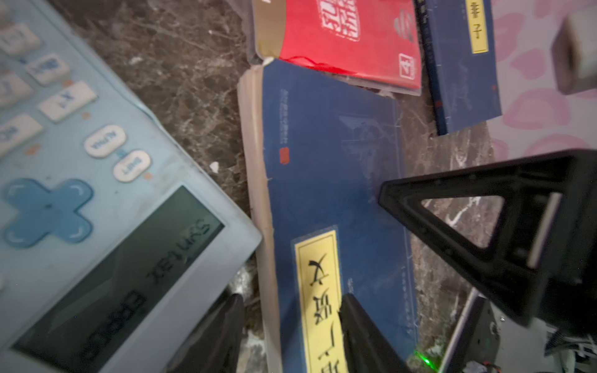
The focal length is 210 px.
**If someone pokes the right side of the light blue calculator near [127, 241] from the camera's perspective, does it slide closer or farther with respect to the book near [320, 127]?**
farther

**Which side of the light blue calculator near [127, 241] is its near side to the gripper, left or right, as the camera sees it?**
right

**First claim: the book near [320, 127] is closer to the camera than the light blue calculator near [127, 241]. Second claim: the light blue calculator near [127, 241] is closer to the camera than the book near [320, 127]. Which should be rejected, the second claim or the first claim?**
the first claim

